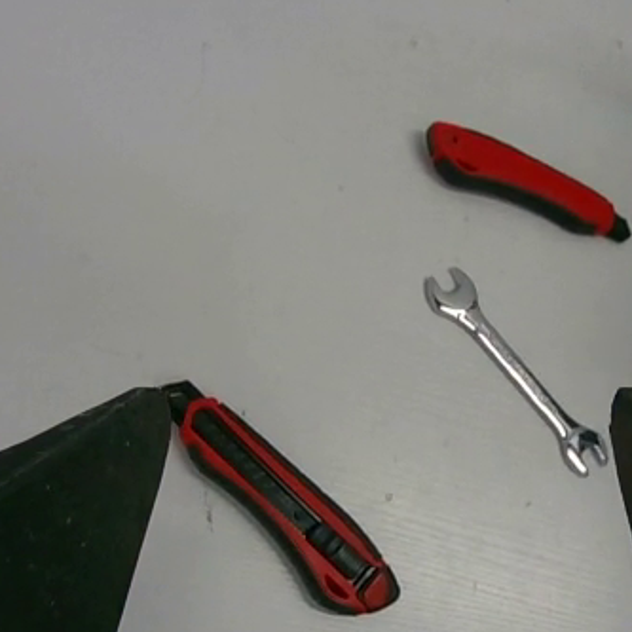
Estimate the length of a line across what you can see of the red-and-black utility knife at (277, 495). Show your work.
Actual size ~ 15.2 cm
Edge pixels: (179, 384), (379, 610)
Size in the image = sqrt((379 - 179)**2 + (610 - 384)**2) = 302 px
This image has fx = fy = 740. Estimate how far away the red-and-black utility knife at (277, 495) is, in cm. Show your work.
Depth = focal length * actual size / size in the image = 740 * 15.2 / 302 = 37.2 cm
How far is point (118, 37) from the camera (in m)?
0.44
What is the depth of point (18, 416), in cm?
35.7
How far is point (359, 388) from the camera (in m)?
0.42
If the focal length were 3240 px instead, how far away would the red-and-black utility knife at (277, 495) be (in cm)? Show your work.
Depth = focal length * actual size / size in the image = 3240 * 15.2 / 302 = 163.1 cm
